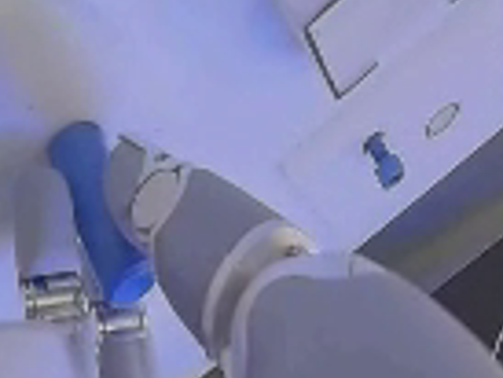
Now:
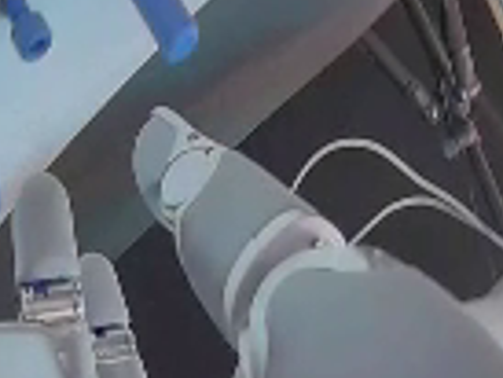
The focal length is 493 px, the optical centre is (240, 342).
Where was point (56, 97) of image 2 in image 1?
[347, 225]
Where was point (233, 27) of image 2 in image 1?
[463, 188]
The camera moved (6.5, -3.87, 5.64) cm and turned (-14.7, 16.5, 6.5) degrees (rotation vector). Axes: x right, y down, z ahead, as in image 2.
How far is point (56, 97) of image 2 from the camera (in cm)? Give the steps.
In image 1: (347, 225)
Lens distortion: too large to triangulate
Depth by eye ≈ 23.3 cm
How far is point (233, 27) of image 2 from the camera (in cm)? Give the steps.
In image 1: (463, 188)
Lens distortion: too large to triangulate
Depth by eye ≈ 32.7 cm
